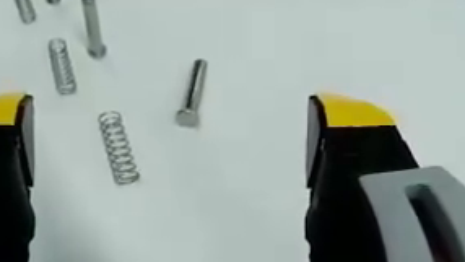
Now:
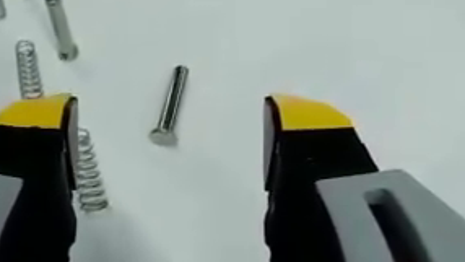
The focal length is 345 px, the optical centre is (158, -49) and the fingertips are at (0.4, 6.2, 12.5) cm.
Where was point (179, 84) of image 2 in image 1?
[199, 75]
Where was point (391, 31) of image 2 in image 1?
[389, 36]
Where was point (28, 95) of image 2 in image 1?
[61, 87]
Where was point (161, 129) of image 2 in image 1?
[186, 111]
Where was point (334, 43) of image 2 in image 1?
[337, 44]
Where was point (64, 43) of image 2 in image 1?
[94, 41]
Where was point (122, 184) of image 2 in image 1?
[150, 161]
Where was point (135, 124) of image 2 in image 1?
[161, 109]
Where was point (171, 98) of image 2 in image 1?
[192, 86]
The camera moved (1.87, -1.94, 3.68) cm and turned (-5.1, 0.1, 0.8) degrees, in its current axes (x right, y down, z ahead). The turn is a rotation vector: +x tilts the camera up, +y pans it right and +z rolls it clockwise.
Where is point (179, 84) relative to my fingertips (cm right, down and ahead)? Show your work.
Match in image 1: (199, 75)
Lens distortion: small
With the camera's turn undone = (199, 75) rotated by (5.1, -0.1, -0.8) degrees = (199, 41)
Parallax in y = 41 - 84 = -43 px
Pixels from centre = 41 - (-49) = 90 px
Depth = (focal length * move down - pixels from centre * move ahead) / parallax = (345 * (-1.94) - 90 * 3.68) / (-43) = (-669.3 - 331.2) / (-43) = -1000.5 / (-43) = 23.3 cm
Right of the camera ≈ 1.5 cm
Down from the camera ≈ 9.5 cm
Offset = (right, down, depth) - fingertips = (1.5, 9.5, 23.3) - (0.4, 6.2, 12.5) = (1.1, 3.3, 10.8) cm
Would the fingertips close on that exact spot? no
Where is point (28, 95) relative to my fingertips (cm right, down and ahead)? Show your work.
Match in image 1: (61, 87)
Lens distortion: too large to triangulate
Depth by eye ≈ 22.0 cm
Right of the camera ≈ -9.3 cm
Down from the camera ≈ 10.3 cm
Offset = (right, down, depth) - fingertips = (-9.3, 10.3, 22.0) - (0.4, 6.2, 12.5) = (-9.7, 4.1, 9.5) cm
Would the fingertips close on that exact spot? no
